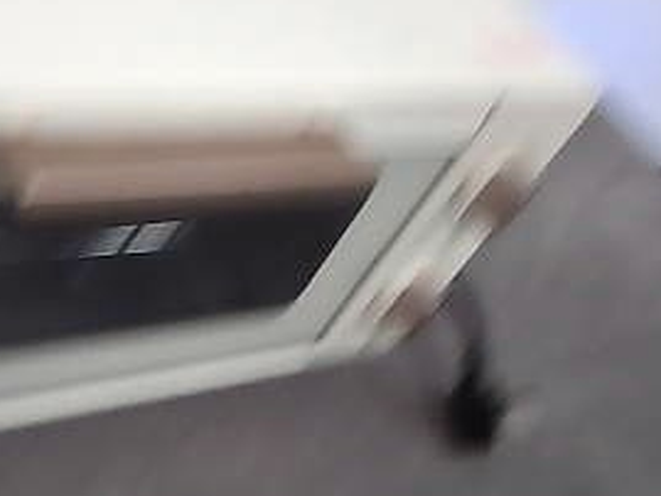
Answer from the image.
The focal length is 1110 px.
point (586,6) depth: 1.32 m
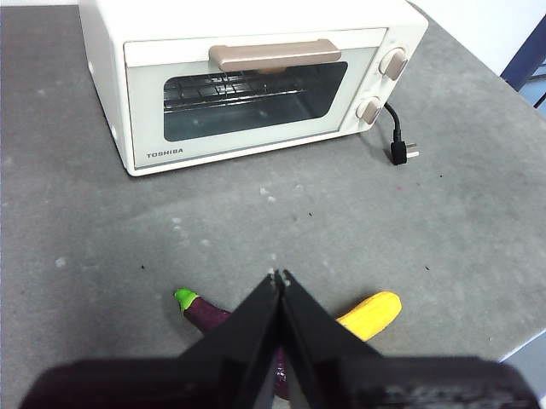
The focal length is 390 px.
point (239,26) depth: 0.36 m
